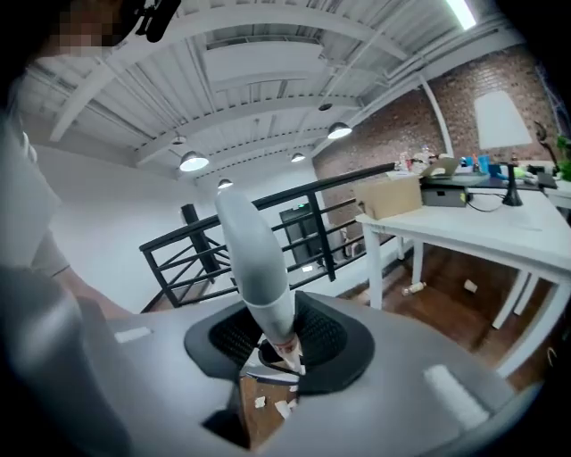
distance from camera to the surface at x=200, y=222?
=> Roughly 866 mm.
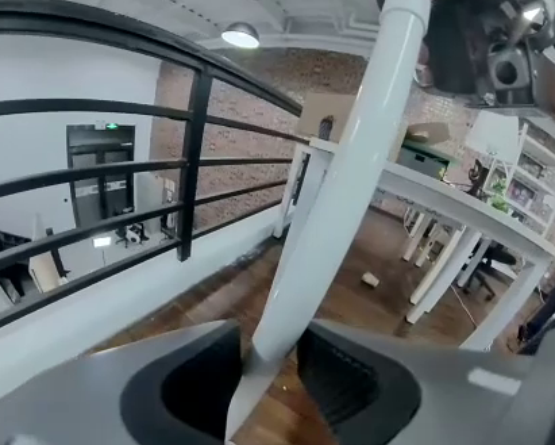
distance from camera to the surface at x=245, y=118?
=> Roughly 3831 mm.
